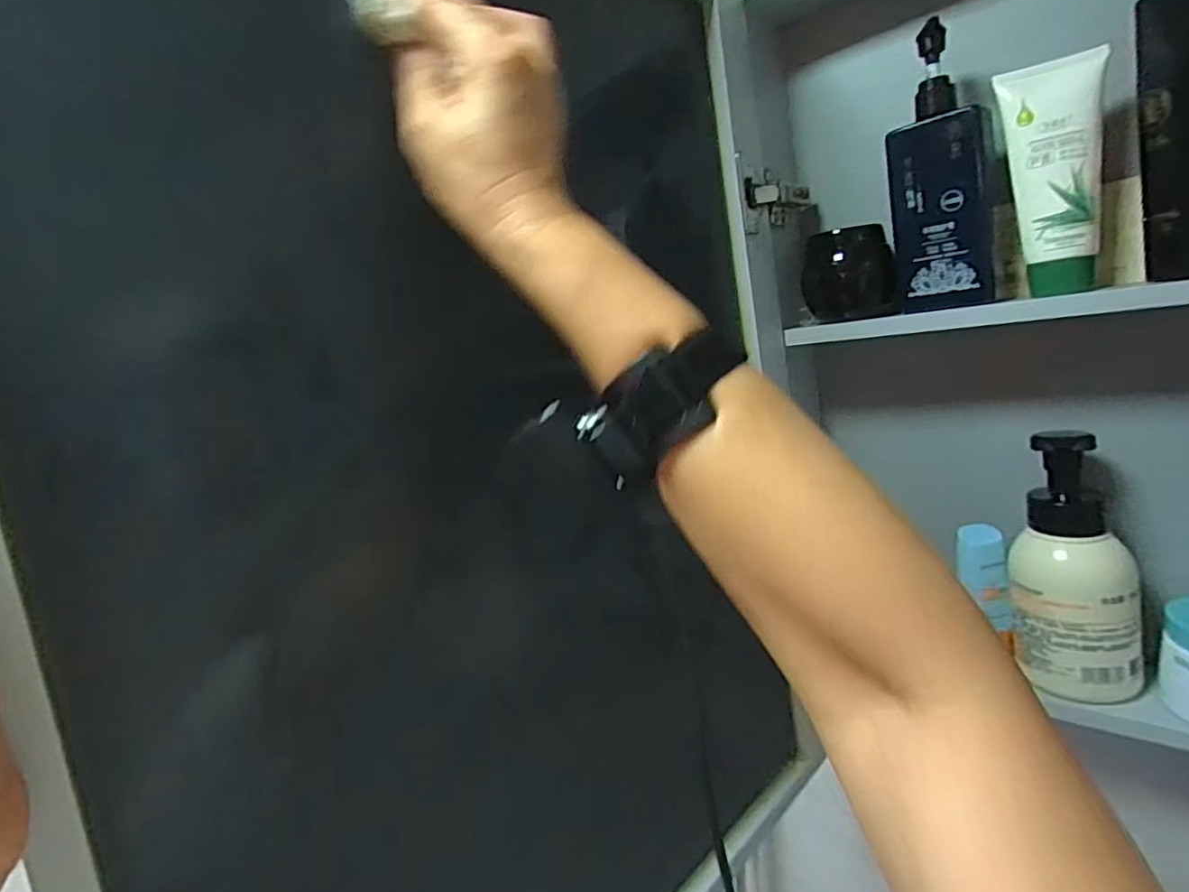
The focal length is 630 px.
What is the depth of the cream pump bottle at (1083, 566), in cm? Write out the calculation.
Endpoints: (1066, 430), (1080, 703)
Real size ≈ 19.2 cm
Apparent size = √((1080 − 1066)² + (703 − 430)²) = 273 px
Depth = focal length × real size ÷ apparent size = 630 × 19.2 ÷ 273 = 44.3 cm
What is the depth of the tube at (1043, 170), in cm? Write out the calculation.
Endpoints: (1051, 60), (1091, 290)
Real size ≈ 15.3 cm
Apparent size = √((1091 − 1051)² + (290 − 60)²) = 233 px
Depth = focal length × real size ÷ apparent size = 630 × 15.3 ÷ 233 = 41.4 cm
